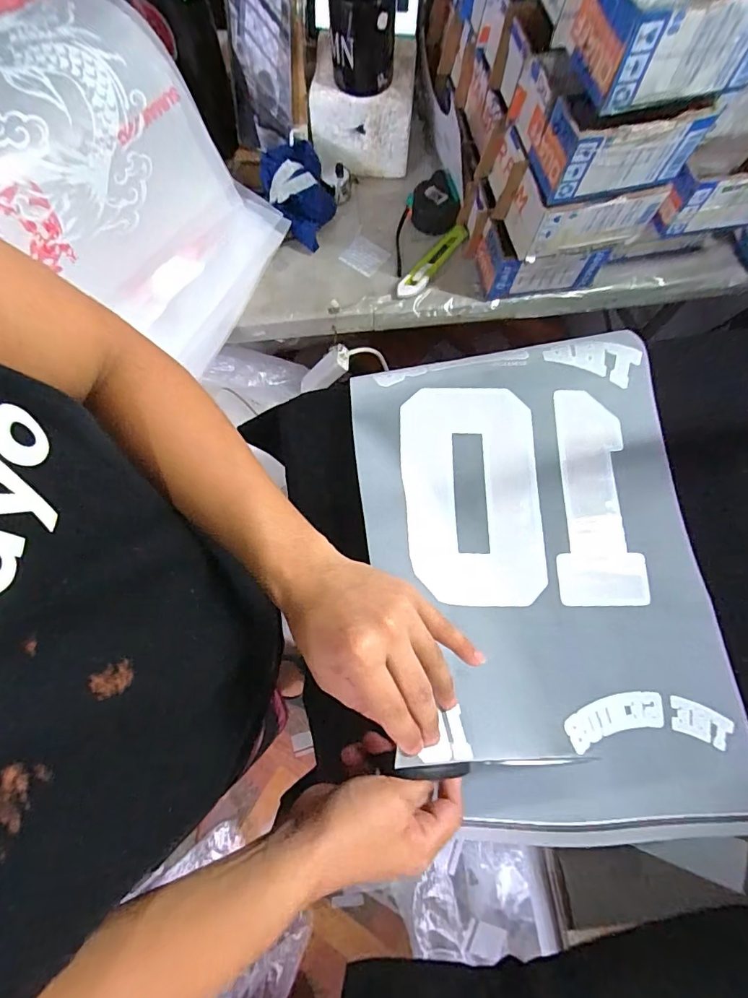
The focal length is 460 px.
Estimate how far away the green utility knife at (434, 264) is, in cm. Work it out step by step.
Opposite edges: (466, 228), (399, 299)
True size across the view ≈ 14.1 cm
Size in pixels = √((466 − 399)² + (299 − 228)²) = 98 px
Distance = focal length × true size / size in pixels = 460 × 14.1 / 98 = 66.2 cm
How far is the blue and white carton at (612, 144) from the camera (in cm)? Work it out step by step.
Opposite edges: (529, 154), (713, 124)
True size across the view ≈ 19.5 cm
Size in pixels = √((713 − 529)² + (154 − 124)²) = 186 px
Distance = focal length × true size / size in pixels = 460 × 19.5 / 186 = 48.2 cm
